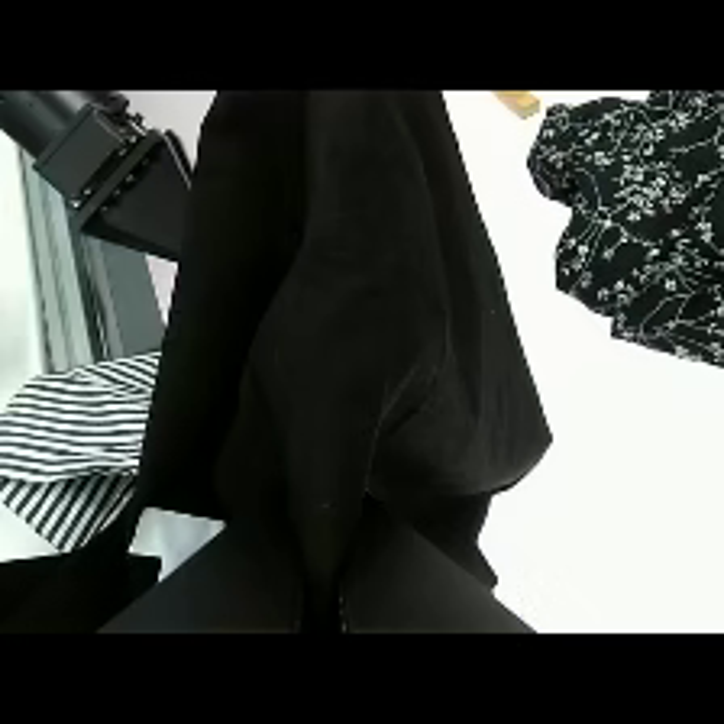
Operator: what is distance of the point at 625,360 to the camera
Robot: From the viewpoint of this photo, the point at 625,360 is 551 mm away.
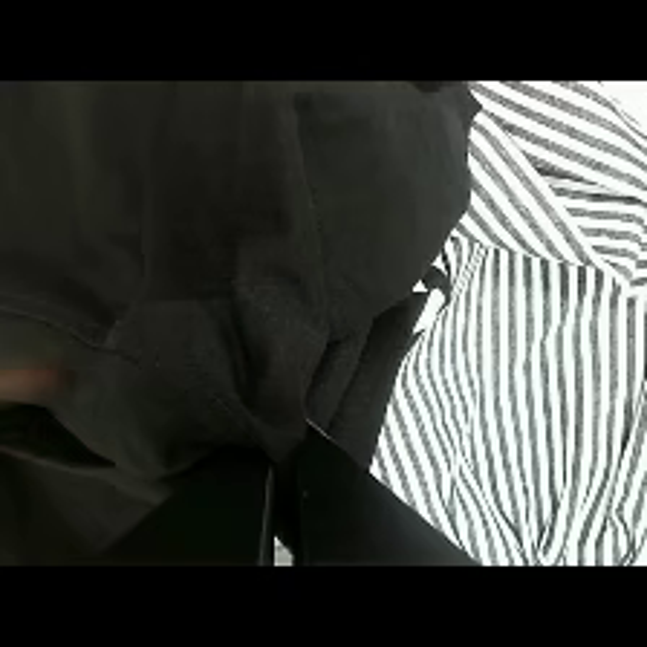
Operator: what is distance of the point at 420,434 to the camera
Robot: From the viewpoint of this photo, the point at 420,434 is 376 mm away.
